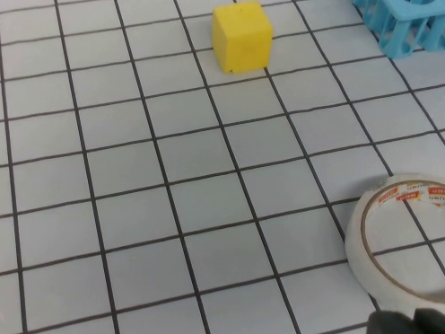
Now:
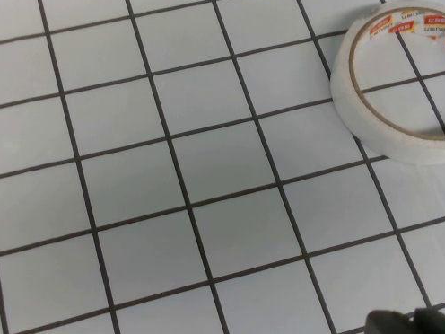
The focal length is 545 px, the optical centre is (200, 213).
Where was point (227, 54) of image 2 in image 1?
[250, 218]
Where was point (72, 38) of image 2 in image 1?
[114, 203]
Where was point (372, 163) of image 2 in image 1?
hidden
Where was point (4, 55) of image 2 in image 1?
[54, 218]
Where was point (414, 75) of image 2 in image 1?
[422, 239]
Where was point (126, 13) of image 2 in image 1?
[162, 182]
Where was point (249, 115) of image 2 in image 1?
[271, 273]
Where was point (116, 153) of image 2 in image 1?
[148, 307]
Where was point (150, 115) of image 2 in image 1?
[180, 272]
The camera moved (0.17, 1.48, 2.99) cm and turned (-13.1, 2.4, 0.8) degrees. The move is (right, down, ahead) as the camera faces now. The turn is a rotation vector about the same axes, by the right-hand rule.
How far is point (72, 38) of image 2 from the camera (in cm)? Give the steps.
Same point in image 1: (114, 203)
Lens distortion: small
Without the rotation = (114, 203) rotated by (13.1, -2.4, -0.8) degrees = (86, 76)
Disparity in y = 76 − 38 = 38 px
Pixels from centre = 76 − 213 = -137 px
Depth = (focal length × move down − pixels from centre × move ahead) / disparity = (545 × 1.48 − (-137) × 2.99) / 38 = (806.6 − (-409.63)) / 38 = 1216.23 / 38 = 32.0 cm
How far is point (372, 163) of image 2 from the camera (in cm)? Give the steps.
Same point in image 1: hidden, so can't triangulate
Depth by eye ≈ 30.5 cm
